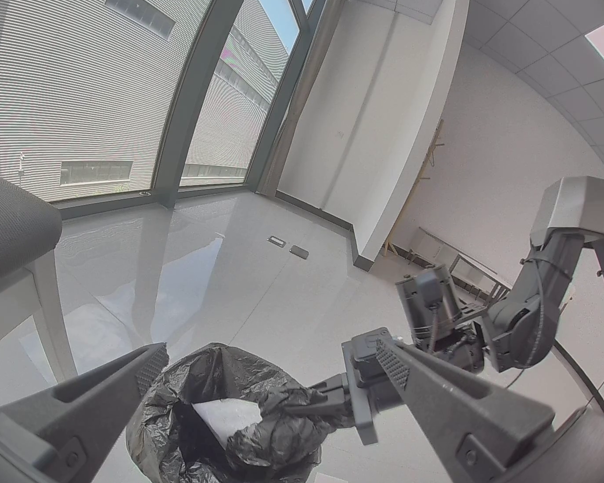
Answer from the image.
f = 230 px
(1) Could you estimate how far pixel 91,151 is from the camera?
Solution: Pixel 91,151 appears at a camera distance of 0.70 m.
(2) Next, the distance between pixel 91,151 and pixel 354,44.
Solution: A string stretched from pixel 91,151 to pixel 354,44 would measure 3.03 m.
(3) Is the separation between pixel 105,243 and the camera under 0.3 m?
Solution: No.
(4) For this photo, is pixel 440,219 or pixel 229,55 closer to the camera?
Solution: The nearer to the camera, of pixel 440,219 and pixel 229,55, is pixel 229,55.
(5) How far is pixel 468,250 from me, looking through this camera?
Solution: From where the picture was taken, pixel 468,250 is about 2.60 m away.
